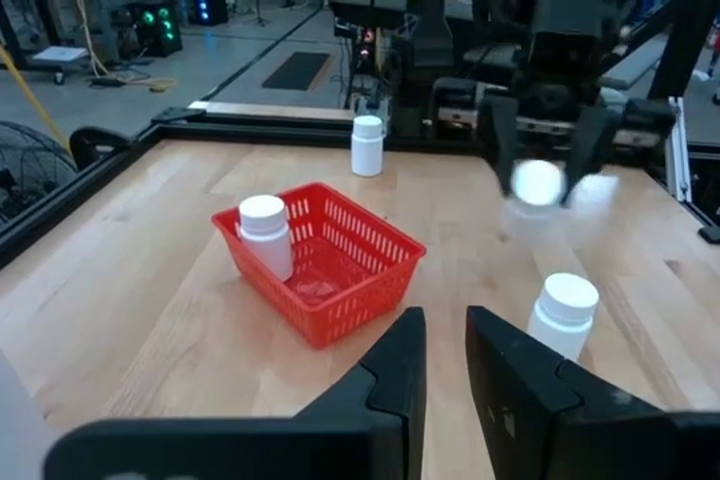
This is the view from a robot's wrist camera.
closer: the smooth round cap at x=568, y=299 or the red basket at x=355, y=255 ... the smooth round cap
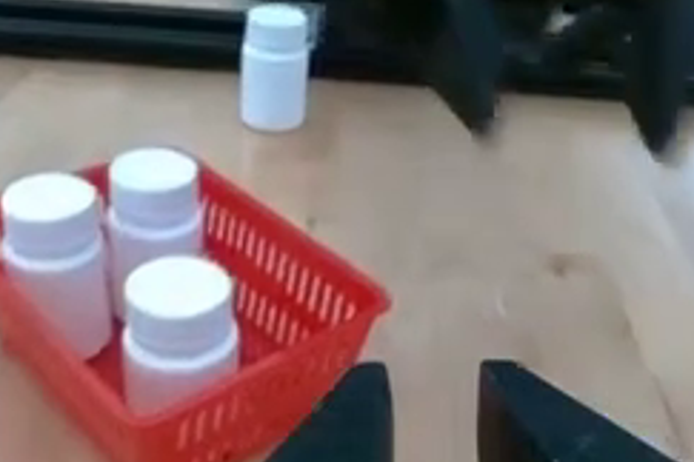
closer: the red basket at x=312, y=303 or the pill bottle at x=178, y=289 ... the pill bottle
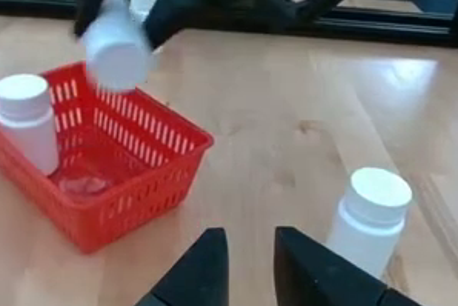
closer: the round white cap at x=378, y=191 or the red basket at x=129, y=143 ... the round white cap
